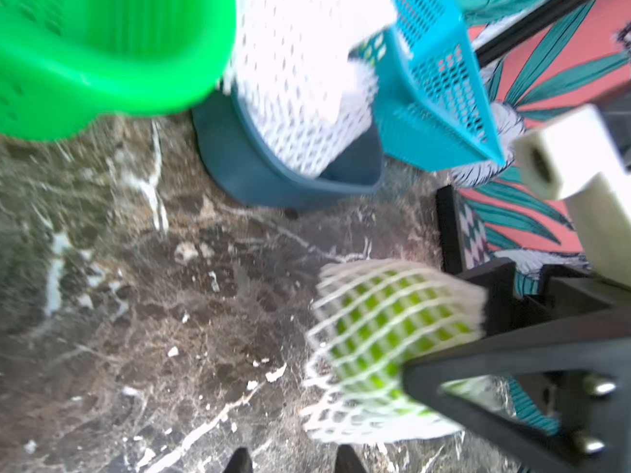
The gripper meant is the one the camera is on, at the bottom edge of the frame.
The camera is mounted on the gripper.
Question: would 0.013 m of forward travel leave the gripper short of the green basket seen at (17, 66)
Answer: yep

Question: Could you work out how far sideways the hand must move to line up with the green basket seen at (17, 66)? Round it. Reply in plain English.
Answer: The lateral shift required before the jaws line up with the green basket seen at (17, 66) is 7 cm to the left.

